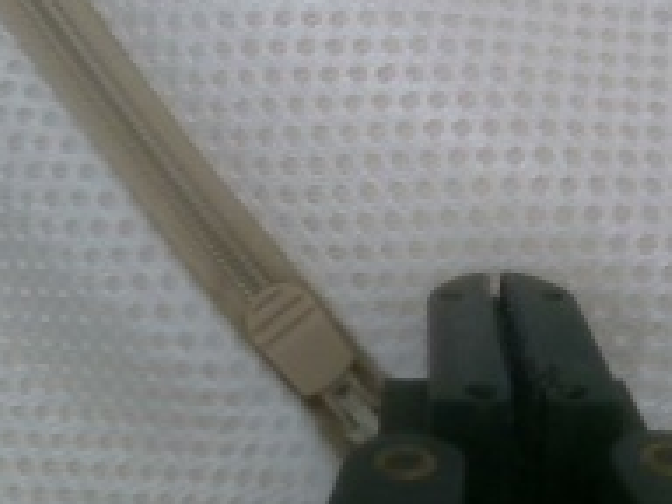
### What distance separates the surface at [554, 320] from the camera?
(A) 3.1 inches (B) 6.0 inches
A

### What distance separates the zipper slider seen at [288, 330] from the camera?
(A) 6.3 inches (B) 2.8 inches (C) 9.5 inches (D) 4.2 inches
D

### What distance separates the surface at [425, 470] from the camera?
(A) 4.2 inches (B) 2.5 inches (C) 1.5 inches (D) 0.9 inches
B

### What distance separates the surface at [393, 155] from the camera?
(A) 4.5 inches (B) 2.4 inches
A

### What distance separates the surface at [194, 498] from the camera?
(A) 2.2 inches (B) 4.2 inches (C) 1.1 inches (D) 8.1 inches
B

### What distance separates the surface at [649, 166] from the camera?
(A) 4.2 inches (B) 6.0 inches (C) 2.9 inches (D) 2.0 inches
A

